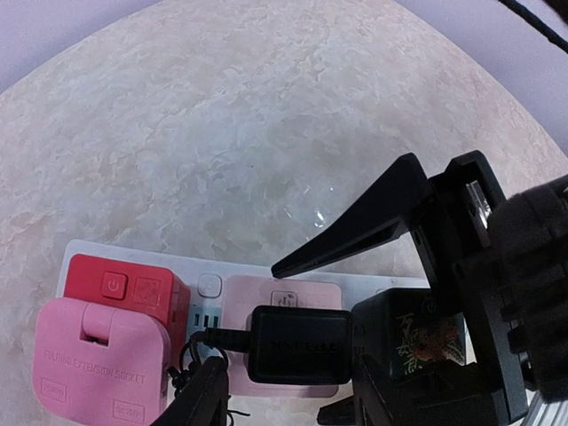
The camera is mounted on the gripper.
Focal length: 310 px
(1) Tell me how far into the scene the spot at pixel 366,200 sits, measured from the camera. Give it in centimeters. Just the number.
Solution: 12.1
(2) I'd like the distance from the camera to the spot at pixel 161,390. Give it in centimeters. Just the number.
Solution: 11.0
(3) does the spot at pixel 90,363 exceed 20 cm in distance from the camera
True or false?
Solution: False
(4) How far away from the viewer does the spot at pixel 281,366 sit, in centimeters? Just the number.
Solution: 9.0
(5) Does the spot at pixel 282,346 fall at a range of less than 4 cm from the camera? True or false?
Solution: False
